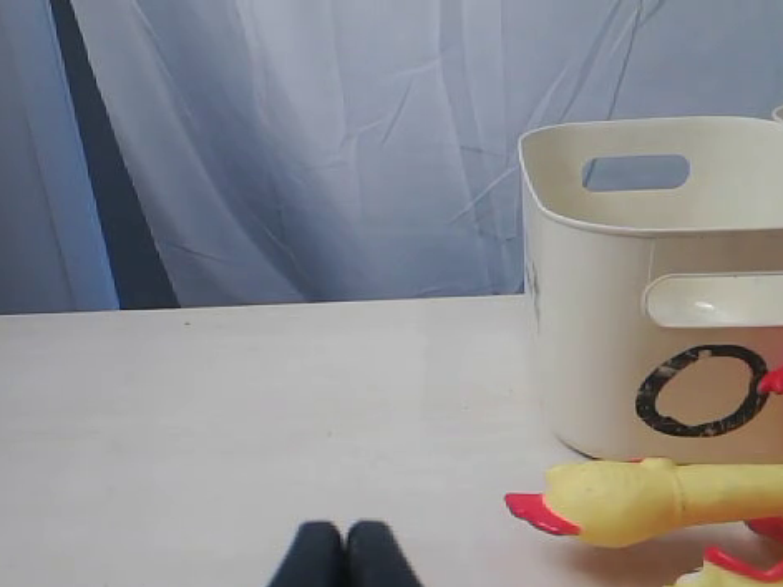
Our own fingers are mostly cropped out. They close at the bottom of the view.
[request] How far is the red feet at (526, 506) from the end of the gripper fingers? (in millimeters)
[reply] 280 mm
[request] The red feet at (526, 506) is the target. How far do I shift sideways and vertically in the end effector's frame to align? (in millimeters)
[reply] right 87 mm, down 127 mm
